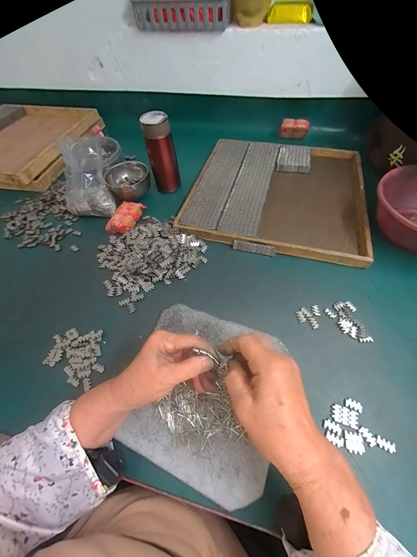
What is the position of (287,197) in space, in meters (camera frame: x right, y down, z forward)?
(0.189, -0.193, 0.517)

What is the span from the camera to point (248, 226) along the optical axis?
18.07 inches

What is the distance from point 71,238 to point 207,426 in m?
0.493

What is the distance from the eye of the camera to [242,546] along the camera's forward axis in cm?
27.7

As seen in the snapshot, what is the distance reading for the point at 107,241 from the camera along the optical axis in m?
0.488

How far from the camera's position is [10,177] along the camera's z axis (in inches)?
22.91

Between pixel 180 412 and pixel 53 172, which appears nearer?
pixel 180 412

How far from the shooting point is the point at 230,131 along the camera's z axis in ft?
2.702

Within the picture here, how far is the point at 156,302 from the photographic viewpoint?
0.397m

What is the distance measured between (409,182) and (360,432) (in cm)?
50.1

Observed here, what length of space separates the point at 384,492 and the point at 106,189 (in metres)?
0.690

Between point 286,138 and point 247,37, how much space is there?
0.266 m

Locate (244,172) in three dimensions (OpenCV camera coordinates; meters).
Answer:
(0.095, -0.275, 0.567)

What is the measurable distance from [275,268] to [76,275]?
40.6cm

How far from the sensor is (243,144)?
64.8 centimetres

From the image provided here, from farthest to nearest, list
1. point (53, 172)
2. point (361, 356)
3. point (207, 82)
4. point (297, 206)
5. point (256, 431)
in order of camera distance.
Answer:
point (207, 82) → point (53, 172) → point (297, 206) → point (361, 356) → point (256, 431)

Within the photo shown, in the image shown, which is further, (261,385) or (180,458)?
(180,458)

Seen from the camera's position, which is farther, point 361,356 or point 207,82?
point 207,82

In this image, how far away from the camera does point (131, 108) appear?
0.792 metres

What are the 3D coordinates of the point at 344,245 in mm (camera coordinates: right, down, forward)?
(282, -67, 444)

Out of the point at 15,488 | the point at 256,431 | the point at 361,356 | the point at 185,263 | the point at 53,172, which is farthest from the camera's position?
the point at 53,172

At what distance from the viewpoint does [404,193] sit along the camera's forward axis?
466 mm

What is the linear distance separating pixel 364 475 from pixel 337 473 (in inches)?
5.40
